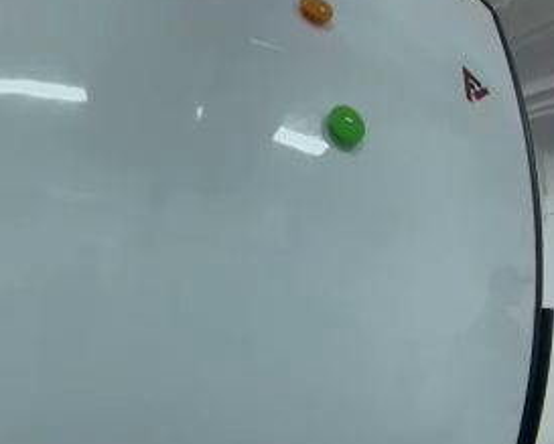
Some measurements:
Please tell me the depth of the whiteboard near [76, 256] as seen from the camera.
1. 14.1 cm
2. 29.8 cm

1.

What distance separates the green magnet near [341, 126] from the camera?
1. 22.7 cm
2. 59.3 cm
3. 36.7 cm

1.

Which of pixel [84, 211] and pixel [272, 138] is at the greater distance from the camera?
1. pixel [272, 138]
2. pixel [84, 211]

1.

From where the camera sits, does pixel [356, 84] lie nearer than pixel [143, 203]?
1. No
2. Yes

1.

